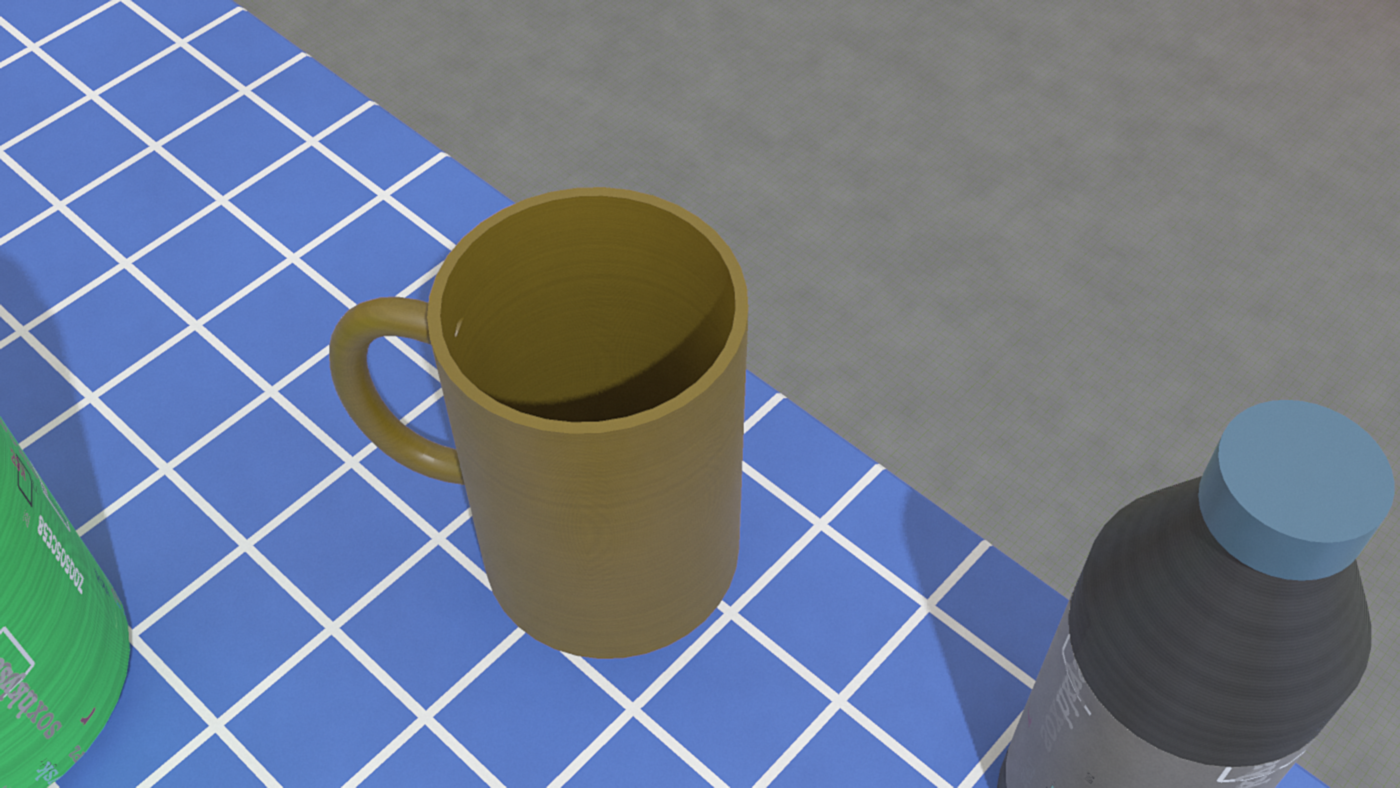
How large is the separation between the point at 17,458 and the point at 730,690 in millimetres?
192

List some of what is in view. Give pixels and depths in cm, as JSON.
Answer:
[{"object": "mug", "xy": [581, 348], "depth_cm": 41.5}]

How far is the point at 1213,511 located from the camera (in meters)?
0.263

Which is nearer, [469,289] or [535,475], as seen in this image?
[535,475]

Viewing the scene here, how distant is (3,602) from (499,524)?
0.378 ft

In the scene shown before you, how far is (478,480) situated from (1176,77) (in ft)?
5.784

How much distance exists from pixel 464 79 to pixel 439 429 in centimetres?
154.8

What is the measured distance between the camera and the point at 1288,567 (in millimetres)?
257

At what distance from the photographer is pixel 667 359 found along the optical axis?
0.413m

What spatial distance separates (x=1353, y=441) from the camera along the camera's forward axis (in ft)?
0.858

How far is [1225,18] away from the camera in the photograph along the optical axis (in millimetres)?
2000

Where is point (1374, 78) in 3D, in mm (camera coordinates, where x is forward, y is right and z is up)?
(1928, 883, 413)

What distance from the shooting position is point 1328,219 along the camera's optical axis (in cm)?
177.9

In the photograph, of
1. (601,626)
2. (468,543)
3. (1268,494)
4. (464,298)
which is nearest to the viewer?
(1268,494)

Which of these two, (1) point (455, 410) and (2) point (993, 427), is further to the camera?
(2) point (993, 427)

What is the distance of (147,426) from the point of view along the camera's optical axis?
46.0 centimetres

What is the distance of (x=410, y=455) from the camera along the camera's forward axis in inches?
16.31

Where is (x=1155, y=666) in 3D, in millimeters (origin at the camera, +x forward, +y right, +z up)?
(282, 87, -52)
